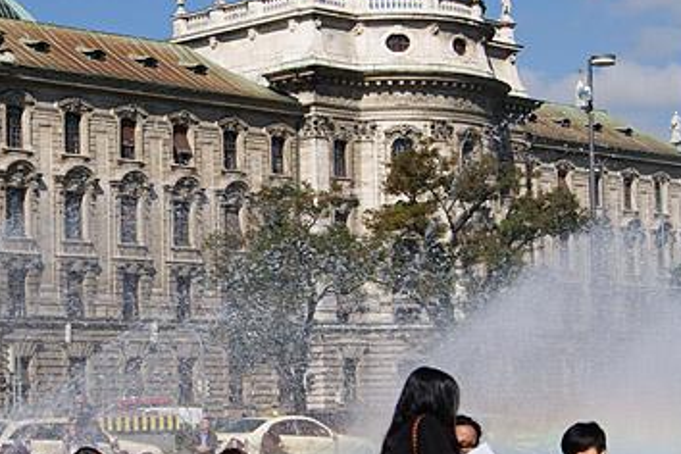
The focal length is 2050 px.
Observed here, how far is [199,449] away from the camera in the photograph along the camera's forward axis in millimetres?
38924

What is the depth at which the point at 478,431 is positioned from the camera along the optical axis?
43.6ft

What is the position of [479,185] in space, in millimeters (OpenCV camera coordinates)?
(5200, -1542, 77385)

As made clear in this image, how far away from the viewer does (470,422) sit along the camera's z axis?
1342 cm

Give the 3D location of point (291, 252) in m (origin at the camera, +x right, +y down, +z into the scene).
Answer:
(-1.89, 1.00, 79.09)

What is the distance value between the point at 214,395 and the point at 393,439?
68.1 metres

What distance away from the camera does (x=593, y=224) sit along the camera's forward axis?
213 ft

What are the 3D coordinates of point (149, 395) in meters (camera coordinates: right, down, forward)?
(-6.46, 5.70, 68.98)

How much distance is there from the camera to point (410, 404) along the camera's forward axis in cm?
1166

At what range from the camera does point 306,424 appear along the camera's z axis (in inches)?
1874

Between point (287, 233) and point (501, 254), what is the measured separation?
8.68 m

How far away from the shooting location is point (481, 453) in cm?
1303

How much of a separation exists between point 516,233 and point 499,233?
2.28ft

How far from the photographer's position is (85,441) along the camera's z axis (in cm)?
3817

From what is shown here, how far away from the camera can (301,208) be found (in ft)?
262

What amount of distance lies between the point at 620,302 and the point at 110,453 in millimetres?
39616
